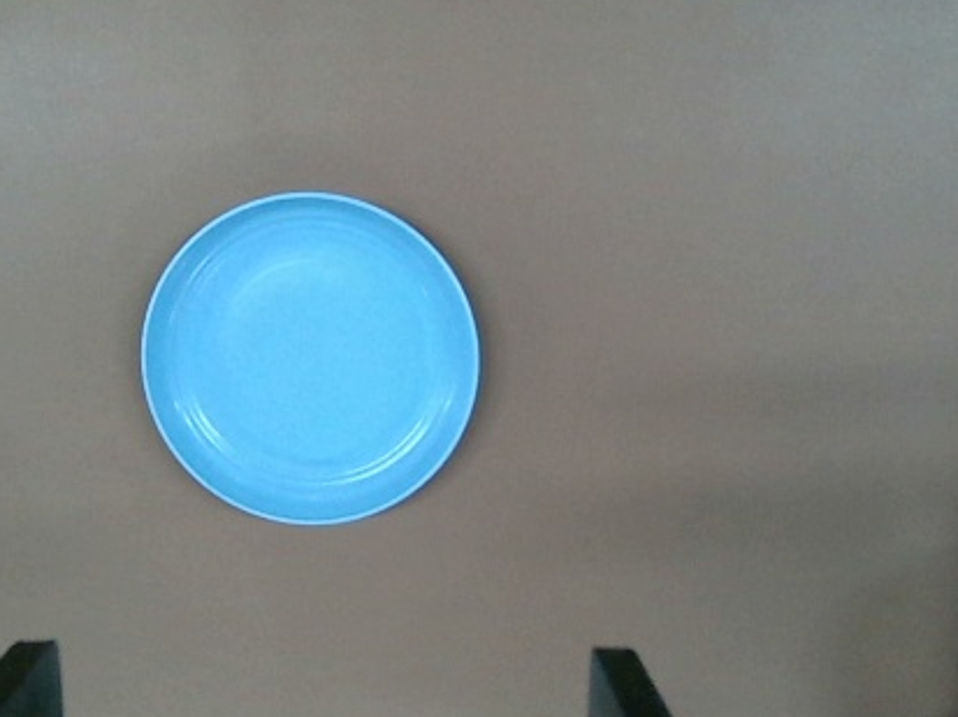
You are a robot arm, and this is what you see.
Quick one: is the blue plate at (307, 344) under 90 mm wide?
no
